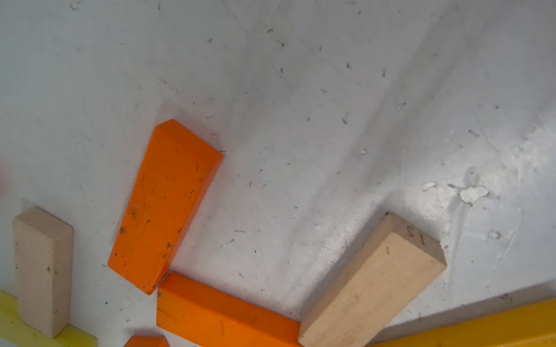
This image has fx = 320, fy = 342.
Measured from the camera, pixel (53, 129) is 17 cm away.
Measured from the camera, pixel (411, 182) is 13 cm away.
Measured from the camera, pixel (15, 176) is 19 cm away.
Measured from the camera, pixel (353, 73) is 12 cm away.
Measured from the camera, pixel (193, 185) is 14 cm away.
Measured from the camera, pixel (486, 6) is 10 cm away.
